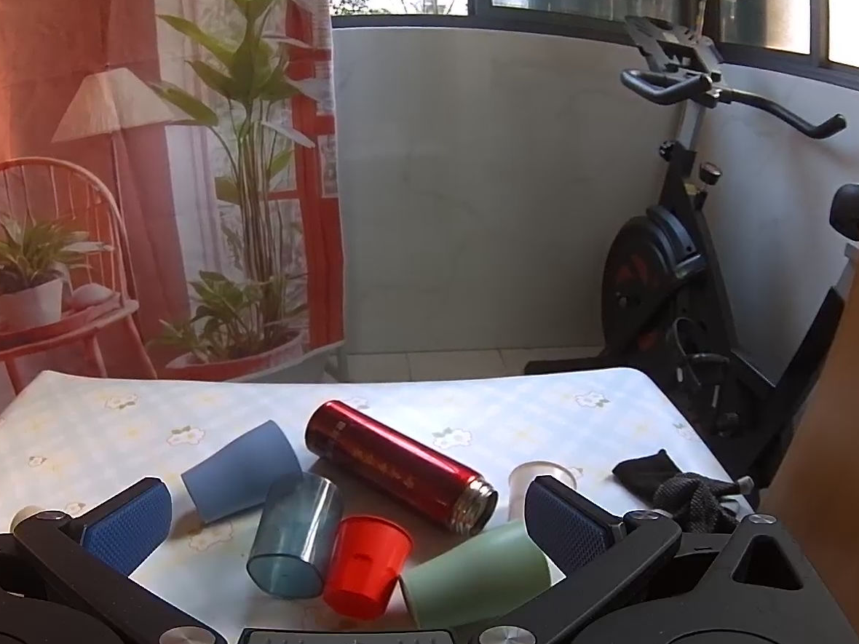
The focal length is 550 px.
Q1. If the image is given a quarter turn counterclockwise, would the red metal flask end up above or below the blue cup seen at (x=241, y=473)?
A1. Above.

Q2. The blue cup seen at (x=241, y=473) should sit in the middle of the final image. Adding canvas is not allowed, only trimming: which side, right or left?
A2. Right.

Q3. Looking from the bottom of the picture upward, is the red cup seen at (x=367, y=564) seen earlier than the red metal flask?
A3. Yes.

